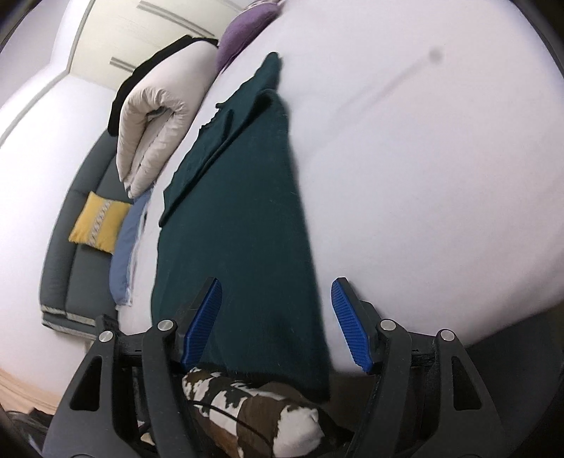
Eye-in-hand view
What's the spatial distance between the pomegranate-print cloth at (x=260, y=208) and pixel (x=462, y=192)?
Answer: I don't see a pomegranate-print cloth.
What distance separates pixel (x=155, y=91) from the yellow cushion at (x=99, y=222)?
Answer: 1049 mm
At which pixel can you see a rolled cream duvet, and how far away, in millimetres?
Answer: (x=154, y=122), 909 mm
